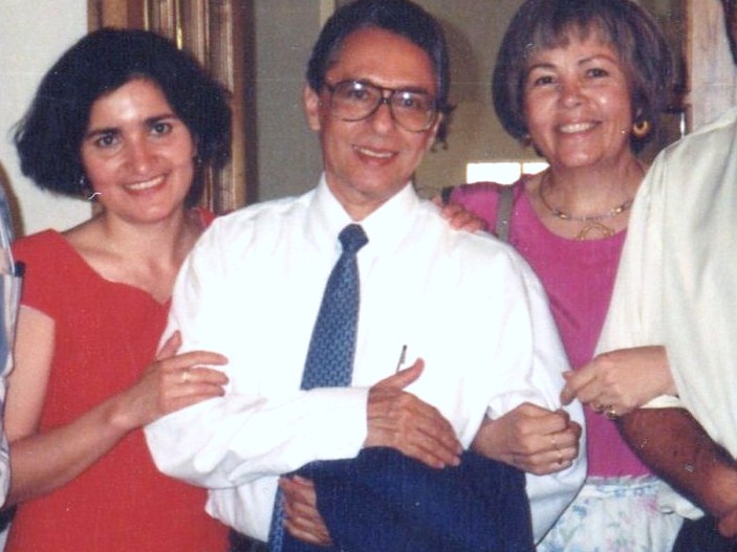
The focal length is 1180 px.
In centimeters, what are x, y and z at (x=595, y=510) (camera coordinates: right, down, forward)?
(37, 38, 194)

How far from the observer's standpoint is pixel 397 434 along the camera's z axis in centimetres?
160

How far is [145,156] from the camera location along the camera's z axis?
6.59 ft

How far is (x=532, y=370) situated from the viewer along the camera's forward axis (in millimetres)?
1747

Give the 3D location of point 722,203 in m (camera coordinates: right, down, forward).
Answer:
(0.53, -0.11, 1.80)

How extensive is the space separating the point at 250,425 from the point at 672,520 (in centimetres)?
75

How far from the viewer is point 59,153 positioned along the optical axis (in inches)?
80.0

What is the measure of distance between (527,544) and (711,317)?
431mm

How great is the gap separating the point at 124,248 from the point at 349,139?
49 cm

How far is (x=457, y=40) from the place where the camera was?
10.9 m

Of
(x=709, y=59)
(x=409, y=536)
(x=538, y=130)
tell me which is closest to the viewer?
(x=409, y=536)

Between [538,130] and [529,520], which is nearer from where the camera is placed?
[529,520]

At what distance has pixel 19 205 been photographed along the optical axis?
11.2 ft

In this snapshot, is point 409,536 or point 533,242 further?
point 533,242

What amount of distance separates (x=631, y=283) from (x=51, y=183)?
3.27 feet

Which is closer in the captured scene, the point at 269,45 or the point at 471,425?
the point at 471,425

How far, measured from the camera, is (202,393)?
1734 millimetres

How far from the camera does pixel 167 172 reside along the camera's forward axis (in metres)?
2.03

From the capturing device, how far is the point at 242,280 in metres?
1.82

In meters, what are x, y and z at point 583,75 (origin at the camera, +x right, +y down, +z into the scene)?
(0.37, -0.34, 2.03)

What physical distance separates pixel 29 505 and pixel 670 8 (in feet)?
7.66

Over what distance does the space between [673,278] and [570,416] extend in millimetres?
269

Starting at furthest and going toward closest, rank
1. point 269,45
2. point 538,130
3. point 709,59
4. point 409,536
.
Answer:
point 269,45 > point 709,59 > point 538,130 > point 409,536
